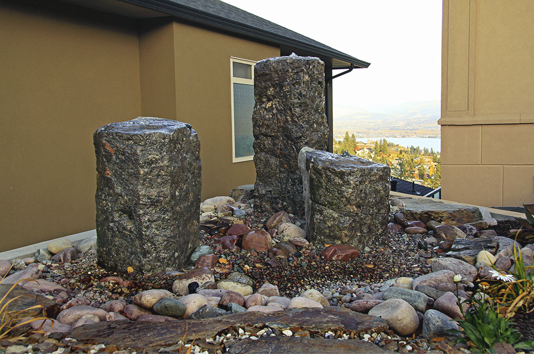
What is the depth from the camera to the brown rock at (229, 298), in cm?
267.2
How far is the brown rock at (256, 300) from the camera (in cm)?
267.8
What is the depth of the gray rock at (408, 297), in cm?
261.7
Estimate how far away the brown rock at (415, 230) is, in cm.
427.0
